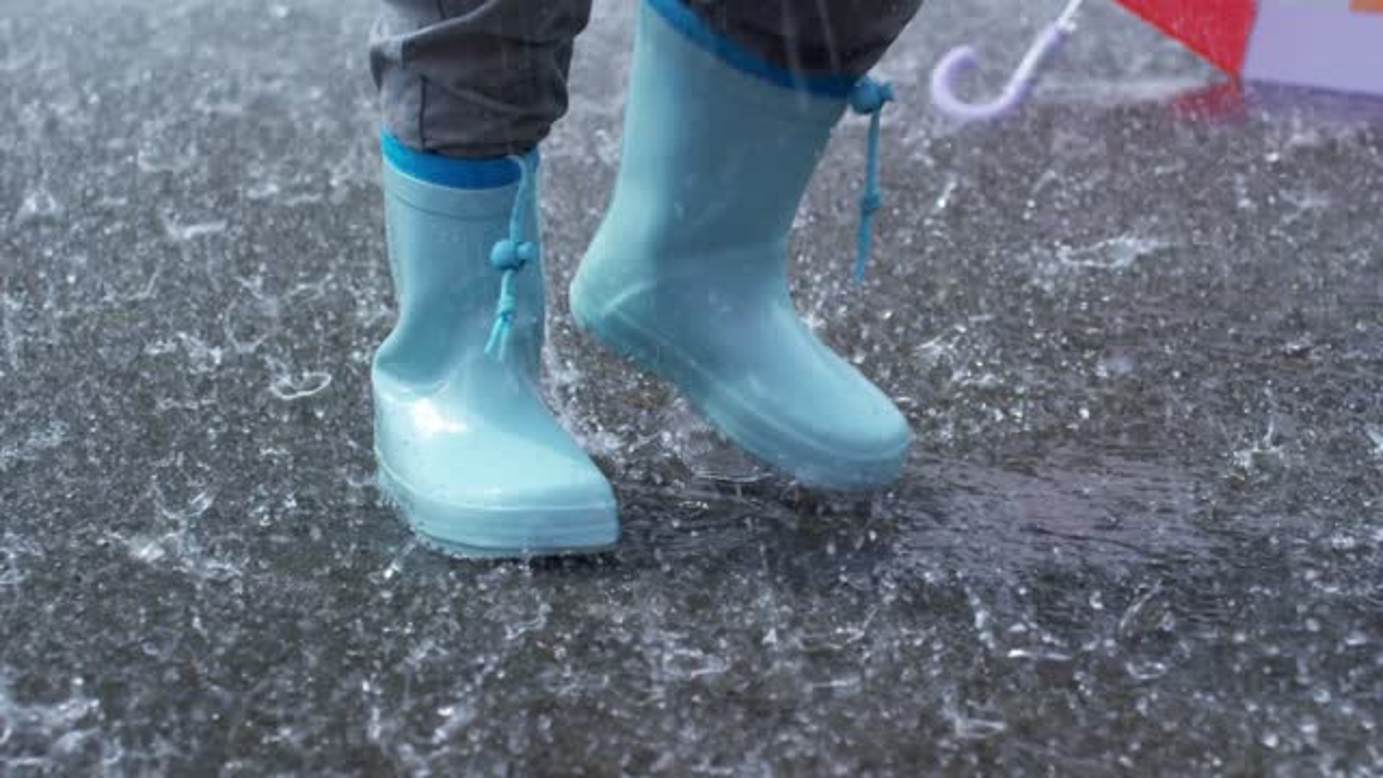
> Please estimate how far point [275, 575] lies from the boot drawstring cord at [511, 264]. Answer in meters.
About 0.2 metres
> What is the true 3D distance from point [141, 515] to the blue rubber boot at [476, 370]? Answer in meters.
About 0.2 metres
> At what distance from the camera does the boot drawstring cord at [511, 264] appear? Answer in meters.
About 1.4 metres
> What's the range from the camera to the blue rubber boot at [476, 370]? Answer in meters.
About 1.4 metres
